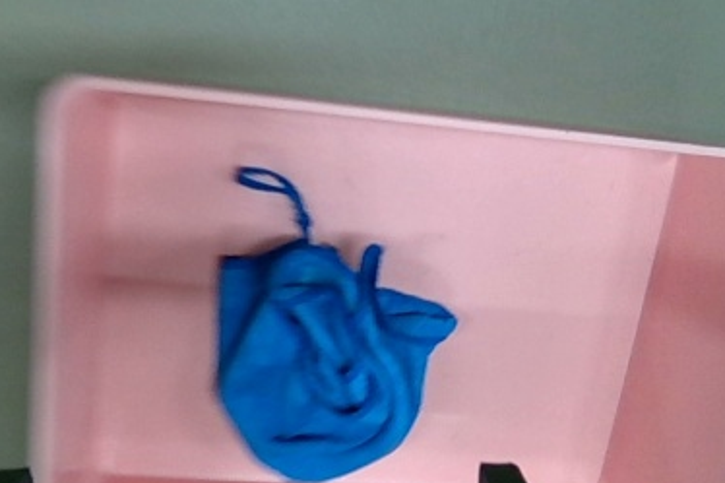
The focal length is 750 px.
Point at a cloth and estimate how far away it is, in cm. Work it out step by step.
Location: (322, 365)
Edge pixels: (219, 281), (413, 420)
Size in pixels = sqrt((413 - 219)^2 + (420 - 281)^2) = 239 px
Physical size: about 12.4 cm
Depth = focal length * physical size / size in pixels = 750 * 12.4 / 239 = 38.9 cm
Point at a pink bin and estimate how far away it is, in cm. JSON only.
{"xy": [627, 280], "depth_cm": 41.2}
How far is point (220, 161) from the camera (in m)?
0.375
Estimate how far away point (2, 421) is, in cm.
40.1
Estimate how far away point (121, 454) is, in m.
0.413
